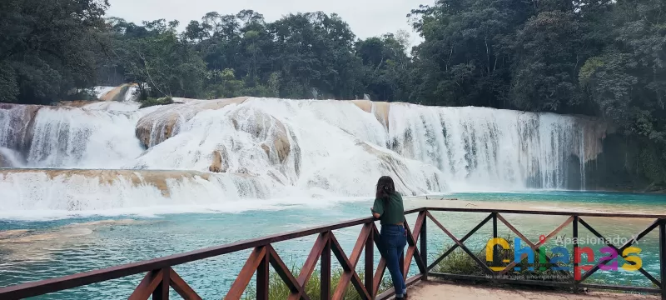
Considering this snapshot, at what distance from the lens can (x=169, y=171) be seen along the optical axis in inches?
696

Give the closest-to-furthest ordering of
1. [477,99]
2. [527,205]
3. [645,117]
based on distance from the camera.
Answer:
1. [527,205]
2. [645,117]
3. [477,99]

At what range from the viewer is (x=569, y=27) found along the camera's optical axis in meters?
32.5

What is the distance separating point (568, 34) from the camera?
32750mm

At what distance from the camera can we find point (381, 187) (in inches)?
191

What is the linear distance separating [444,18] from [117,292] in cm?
4140

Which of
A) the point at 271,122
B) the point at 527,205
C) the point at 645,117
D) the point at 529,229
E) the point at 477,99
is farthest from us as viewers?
the point at 477,99

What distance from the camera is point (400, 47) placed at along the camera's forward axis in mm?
59062

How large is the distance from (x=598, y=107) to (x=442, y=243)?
25074mm

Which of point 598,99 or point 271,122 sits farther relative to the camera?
point 598,99

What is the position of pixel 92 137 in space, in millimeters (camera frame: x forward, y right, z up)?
(24438, -10990, 552)

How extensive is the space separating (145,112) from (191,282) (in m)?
21.3

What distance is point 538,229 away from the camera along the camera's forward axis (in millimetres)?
12492

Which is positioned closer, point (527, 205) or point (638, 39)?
point (527, 205)

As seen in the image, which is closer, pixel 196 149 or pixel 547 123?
pixel 196 149

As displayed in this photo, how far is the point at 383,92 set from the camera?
54781mm

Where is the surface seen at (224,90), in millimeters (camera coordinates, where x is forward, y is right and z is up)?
(46719, -9503, 5207)

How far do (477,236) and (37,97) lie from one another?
29685 millimetres

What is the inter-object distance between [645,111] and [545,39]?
754 cm

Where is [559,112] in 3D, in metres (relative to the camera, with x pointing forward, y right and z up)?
(34.06, 14.47, 2.36)

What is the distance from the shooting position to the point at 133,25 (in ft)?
204

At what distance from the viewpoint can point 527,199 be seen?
2180cm

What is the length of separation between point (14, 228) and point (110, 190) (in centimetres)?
389
